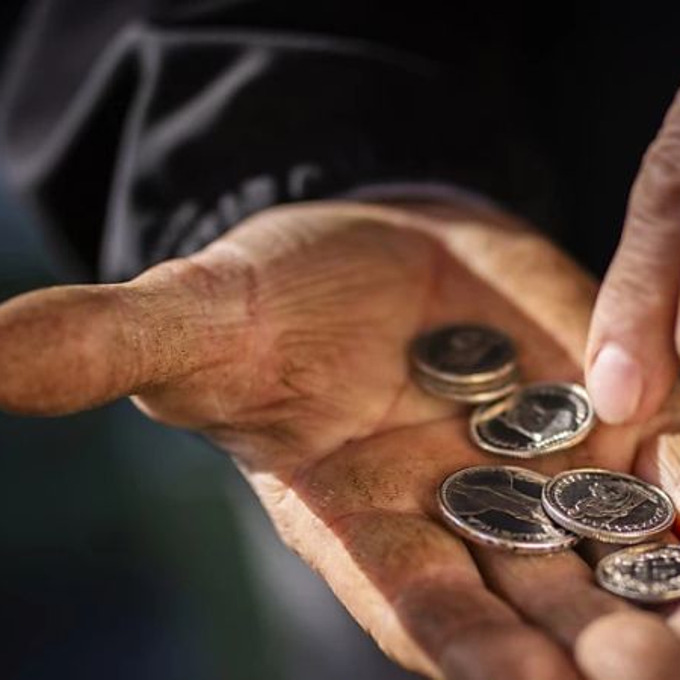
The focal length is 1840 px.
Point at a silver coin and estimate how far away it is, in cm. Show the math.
Position in the image: (502, 510)
Edges: (442, 482), (578, 541)
Apparent span = sqrt((578 - 442)^2 + (541 - 482)^2) = 148 px
Physical span ≈ 2.6 cm
Distance from the camera = focal length * physical span / apparent span = 1840 * 2.6 / 148 = 32.3 cm
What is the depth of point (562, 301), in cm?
38.0
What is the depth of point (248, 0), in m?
0.428
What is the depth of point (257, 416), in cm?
33.9
